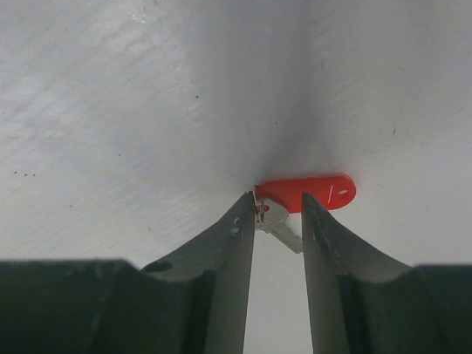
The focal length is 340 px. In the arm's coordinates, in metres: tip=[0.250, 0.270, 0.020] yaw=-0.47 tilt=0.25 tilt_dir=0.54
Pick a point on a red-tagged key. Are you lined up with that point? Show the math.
Red-tagged key: at (336, 190)
Where the gripper would land: (275, 193)
Error right in the picture: about 0.028 m
Error up in the picture: about -0.003 m
Picture right, in the arm's axes = (cos(yaw), sin(yaw)) = (cos(-0.47), sin(-0.47)) = (0.892, -0.453)
Picture up, in the arm's axes = (-sin(yaw), cos(yaw)) = (0.453, 0.892)
Move = error right * picture right + error up * picture up = 0.028 * (0.892, -0.453) + (-0.003) * (0.453, 0.892) = (0.024, -0.015) m
New position = tip + move = (0.250, 0.270) + (0.024, -0.015) = (0.274, 0.255) m
Length of the move = sqrt(0.024^2 + (-0.015)^2) = 0.028 m
Lined up (within 0.02 m)? 0.028 >= 0.02, so no
